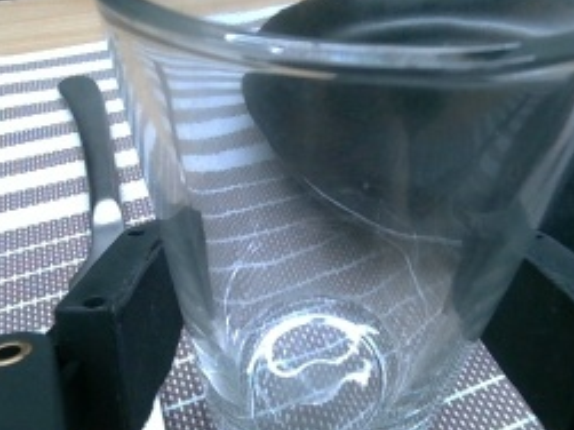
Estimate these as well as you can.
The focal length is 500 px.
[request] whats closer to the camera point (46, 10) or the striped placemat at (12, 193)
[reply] striped placemat at (12, 193)
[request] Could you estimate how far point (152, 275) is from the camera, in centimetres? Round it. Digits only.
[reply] 8
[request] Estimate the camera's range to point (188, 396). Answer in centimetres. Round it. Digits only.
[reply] 13
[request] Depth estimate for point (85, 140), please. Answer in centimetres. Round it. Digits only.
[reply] 21
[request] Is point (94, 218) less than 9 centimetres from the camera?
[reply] no
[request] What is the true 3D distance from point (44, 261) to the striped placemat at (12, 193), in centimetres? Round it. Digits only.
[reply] 4
